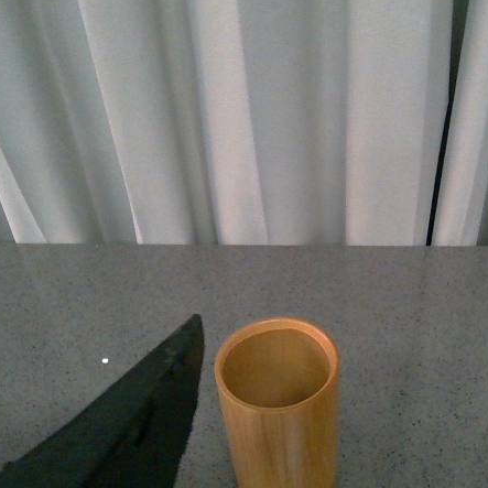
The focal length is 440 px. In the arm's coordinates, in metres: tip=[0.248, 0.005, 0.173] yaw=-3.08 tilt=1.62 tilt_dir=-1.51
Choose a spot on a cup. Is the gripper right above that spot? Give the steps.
Cup: pixel (278, 367)
Where the gripper would land: below the picture
Offset right in the picture ≈ -0.035 m
Offset up in the picture ≈ 0.163 m
Picture right, in the arm's axes = (cos(yaw), sin(yaw)) = (cos(-3.08), sin(-3.08)) = (-0.998, -0.062)
Picture up, in the arm's axes = (-sin(yaw), cos(yaw)) = (0.062, -0.998)
Move = offset right · picture right + offset up · picture up = -0.035 · (-0.998, -0.062) + 0.163 · (0.062, -0.998) = (0.045, -0.161) m
Goal = tip + move = (0.248, 0.005) + (0.045, -0.161) = (0.293, -0.156) m
Length of the move = √(0.045² + (-0.161)²) = 0.167 m
Lined up (within 0.02 m)? 0.167 ≥ 0.02, so no
